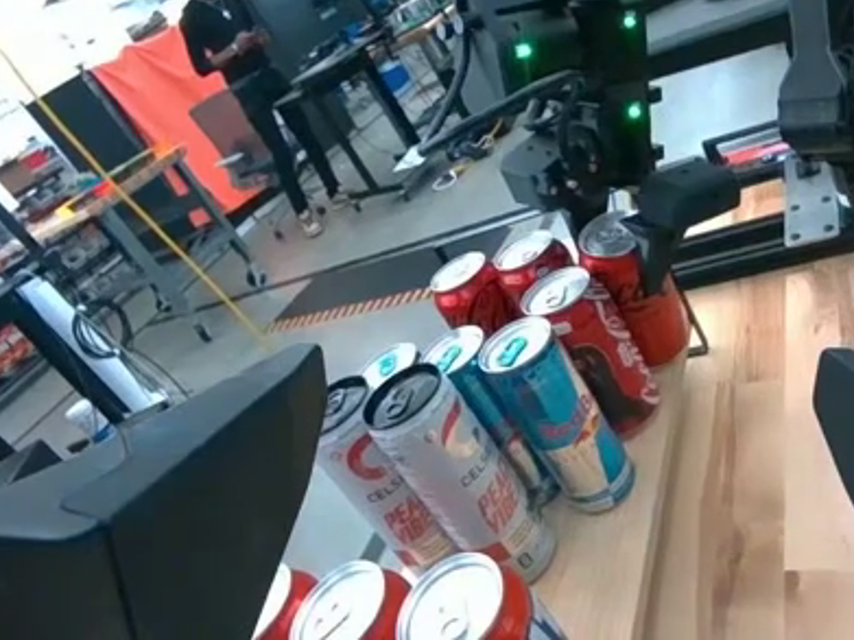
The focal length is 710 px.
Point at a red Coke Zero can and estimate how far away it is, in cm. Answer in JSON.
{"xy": [568, 298], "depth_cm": 48.9}
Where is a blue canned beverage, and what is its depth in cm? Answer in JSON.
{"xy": [534, 378], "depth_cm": 43.5}
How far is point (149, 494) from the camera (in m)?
0.063
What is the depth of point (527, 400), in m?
0.442
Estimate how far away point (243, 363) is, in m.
3.510
